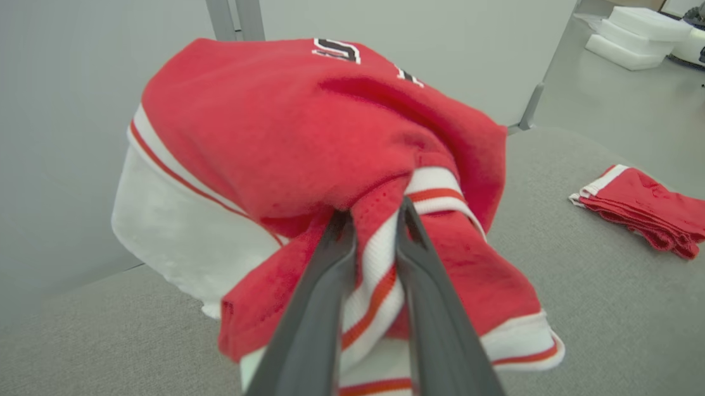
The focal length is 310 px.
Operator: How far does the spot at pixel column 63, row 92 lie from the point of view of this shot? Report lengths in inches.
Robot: 18 inches.
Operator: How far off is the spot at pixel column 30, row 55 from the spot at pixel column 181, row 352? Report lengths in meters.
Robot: 0.45 meters.
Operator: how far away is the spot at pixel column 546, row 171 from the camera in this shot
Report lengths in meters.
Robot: 0.52 meters.
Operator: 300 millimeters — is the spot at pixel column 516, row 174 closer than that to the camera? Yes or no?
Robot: No.
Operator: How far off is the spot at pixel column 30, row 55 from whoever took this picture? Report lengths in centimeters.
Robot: 40 centimeters.
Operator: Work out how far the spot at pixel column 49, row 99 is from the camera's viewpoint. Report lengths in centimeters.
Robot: 45 centimeters.
